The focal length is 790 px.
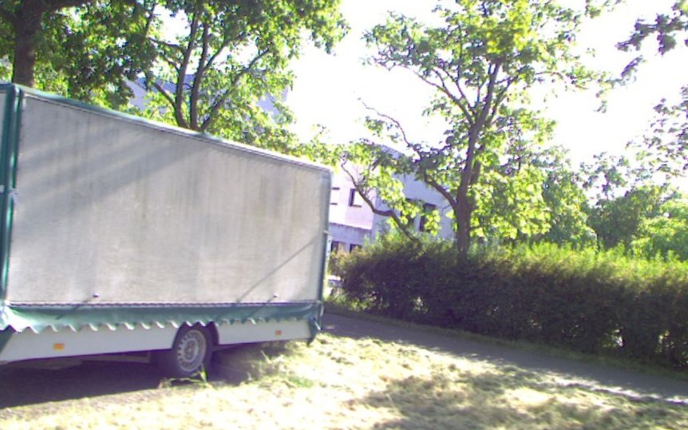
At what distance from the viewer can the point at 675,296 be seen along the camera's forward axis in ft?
48.7

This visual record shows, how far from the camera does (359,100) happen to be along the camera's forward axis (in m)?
19.1

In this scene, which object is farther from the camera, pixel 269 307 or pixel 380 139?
pixel 380 139

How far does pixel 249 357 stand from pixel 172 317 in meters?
1.66

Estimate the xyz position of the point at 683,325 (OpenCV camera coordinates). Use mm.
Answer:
(6246, 1969, 14745)

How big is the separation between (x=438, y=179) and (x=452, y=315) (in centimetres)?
295

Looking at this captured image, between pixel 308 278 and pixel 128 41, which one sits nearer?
pixel 308 278

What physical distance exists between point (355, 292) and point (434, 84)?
4.91 metres

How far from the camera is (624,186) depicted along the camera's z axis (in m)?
67.1

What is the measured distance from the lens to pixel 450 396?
8.17 meters

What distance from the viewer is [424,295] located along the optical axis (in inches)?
678

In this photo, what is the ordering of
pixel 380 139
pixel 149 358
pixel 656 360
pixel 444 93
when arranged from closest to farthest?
1. pixel 149 358
2. pixel 656 360
3. pixel 444 93
4. pixel 380 139

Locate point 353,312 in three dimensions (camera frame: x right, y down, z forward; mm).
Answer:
(193, 2178, 18239)

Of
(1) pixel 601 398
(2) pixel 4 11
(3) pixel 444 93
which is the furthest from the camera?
(3) pixel 444 93

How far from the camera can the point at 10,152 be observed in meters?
5.48

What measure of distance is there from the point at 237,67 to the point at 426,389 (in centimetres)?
1589

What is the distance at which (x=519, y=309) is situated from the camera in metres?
16.3

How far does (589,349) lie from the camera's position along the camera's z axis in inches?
617

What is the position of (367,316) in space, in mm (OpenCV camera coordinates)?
(508, 2191, 17658)

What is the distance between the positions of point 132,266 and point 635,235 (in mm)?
62536

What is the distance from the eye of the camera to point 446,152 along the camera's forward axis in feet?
55.7

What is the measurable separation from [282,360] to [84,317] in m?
2.53

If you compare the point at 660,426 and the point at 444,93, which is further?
the point at 444,93
